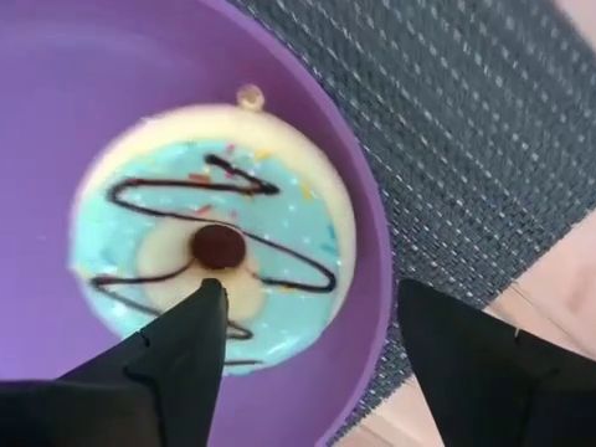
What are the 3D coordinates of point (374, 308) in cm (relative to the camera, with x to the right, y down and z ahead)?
(2.4, 2.7, 13.0)

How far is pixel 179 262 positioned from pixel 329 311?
45 millimetres

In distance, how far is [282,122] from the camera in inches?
4.20

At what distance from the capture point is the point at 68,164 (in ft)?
0.414

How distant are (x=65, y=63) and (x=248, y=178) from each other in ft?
0.218

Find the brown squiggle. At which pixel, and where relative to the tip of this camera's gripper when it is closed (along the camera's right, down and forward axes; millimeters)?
[183, 268], offset (-38, -6, 4)

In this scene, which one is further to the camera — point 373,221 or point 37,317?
point 37,317

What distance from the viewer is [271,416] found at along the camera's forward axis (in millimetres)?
158

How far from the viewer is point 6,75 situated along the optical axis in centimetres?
11.4

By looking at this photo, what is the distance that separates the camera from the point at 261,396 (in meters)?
0.159

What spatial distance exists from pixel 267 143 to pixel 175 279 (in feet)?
0.155

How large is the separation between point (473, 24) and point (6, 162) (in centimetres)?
15.4

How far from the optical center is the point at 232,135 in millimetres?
100

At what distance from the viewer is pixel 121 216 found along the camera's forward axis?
0.104 meters

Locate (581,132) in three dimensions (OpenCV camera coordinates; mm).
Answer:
(98, -32, 144)

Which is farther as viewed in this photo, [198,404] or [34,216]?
[34,216]

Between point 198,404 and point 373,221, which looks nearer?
point 198,404

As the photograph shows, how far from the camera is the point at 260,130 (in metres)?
0.101
